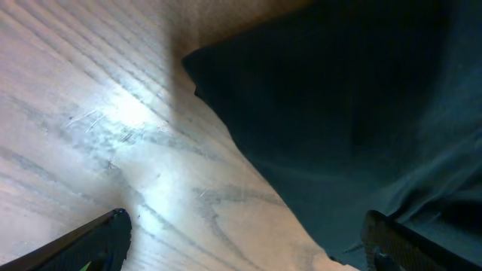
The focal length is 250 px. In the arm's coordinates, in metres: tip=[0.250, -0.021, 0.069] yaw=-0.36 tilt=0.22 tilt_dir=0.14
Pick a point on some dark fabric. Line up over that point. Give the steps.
Dark fabric: at (340, 89)
Going straight down, the gripper lands at: (219, 143)
Gap right in the image: about 0.078 m
Gap up in the image: about 0.039 m
Image right, in the arm's axes = (cos(yaw), sin(yaw)) = (cos(-0.36), sin(-0.36)) = (0.936, -0.352)
Image up, in the arm's axes = (-sin(yaw), cos(yaw)) = (0.352, 0.936)
Move = gap right * image right + gap up * image up = 0.078 * (0.936, -0.352) + 0.039 * (0.352, 0.936) = (0.087, 0.009) m
Goal = tip + move = (0.250, -0.021) + (0.087, 0.009) = (0.337, -0.012) m
Distance to move = sqrt(0.087^2 + 0.009^2) = 0.087 m
Already lined up (within 0.02 m)? 0.087 >= 0.02, so no
